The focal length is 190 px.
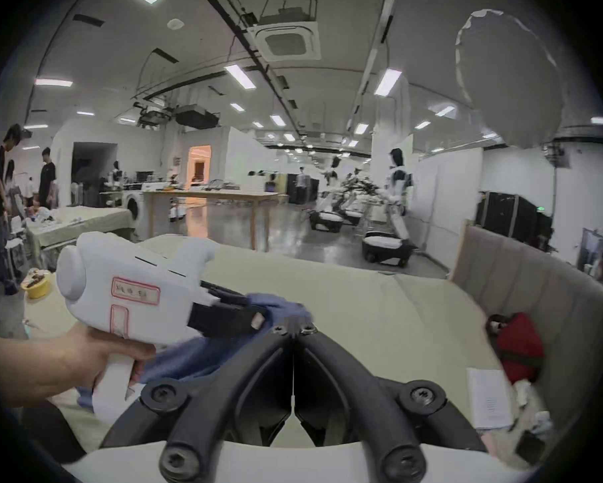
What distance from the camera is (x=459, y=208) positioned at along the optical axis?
204.8 centimetres

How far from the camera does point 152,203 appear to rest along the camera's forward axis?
202.5 cm

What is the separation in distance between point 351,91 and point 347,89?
0.205m

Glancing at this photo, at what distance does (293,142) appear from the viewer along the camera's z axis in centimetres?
775.2

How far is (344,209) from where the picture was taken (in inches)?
191.14

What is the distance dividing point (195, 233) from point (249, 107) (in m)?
7.101

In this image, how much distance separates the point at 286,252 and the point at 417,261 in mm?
2002

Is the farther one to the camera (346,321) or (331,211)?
(331,211)

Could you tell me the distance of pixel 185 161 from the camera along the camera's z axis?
21.454 ft

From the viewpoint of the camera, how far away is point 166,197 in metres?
2.366

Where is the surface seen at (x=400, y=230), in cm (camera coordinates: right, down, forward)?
(131.6, -13.7, 229.9)

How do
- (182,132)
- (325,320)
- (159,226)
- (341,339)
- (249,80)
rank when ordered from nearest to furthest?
(341,339), (325,320), (159,226), (249,80), (182,132)

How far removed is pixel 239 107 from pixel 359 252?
27.332 feet

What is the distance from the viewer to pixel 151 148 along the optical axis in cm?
536.4

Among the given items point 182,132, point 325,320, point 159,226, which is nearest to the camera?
point 325,320

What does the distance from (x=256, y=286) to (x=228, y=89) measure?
351.78 inches

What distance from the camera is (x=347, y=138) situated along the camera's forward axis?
7443 mm

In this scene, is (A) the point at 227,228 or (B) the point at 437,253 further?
(A) the point at 227,228

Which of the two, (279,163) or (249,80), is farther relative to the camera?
(279,163)

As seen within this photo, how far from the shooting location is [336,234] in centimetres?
378.6

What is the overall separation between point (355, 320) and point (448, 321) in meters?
0.389

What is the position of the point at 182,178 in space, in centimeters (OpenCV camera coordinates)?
(-508.3, -269.6, 673.2)

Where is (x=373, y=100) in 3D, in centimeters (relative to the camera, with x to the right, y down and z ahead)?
(272.2, -521.2, 539.7)
